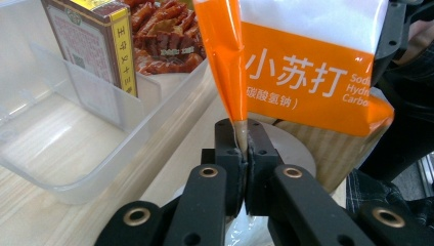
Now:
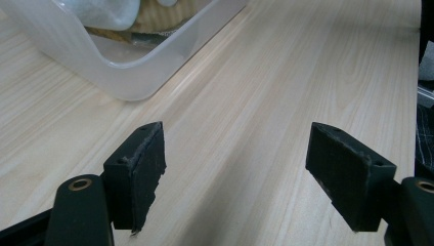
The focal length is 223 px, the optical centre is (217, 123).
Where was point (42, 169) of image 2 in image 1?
out of view
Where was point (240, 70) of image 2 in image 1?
[190, 154]
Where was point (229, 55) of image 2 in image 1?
[181, 139]
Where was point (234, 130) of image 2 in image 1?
hidden
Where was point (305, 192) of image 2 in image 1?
out of view
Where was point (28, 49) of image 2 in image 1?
out of view
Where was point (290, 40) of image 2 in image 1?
hidden
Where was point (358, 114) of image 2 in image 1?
hidden
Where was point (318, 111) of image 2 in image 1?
hidden
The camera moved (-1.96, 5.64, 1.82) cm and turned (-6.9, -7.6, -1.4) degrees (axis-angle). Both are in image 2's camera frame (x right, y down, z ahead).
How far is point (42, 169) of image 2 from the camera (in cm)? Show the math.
Same point in image 1: out of view, so can't triangulate
Depth ≈ 15.0 cm
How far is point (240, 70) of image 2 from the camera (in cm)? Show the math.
Same point in image 1: (190, 154)
Lens distortion: small
With the camera's turn undone = (190, 154) rotated by (6.9, 7.6, 1.4) degrees = (219, 126)
Disparity in y = 126 − 70 = 56 px
Pixels from centre = 126 − 123 = 3 px
Depth = (focal length × move down − pixels from centre × move ahead) ÷ disparity = (223 × 5.64 − 3 × 1.82) ÷ 56 = (1257.72 − 5.46) ÷ 56 = 1252.26 ÷ 56 = 22.4 cm
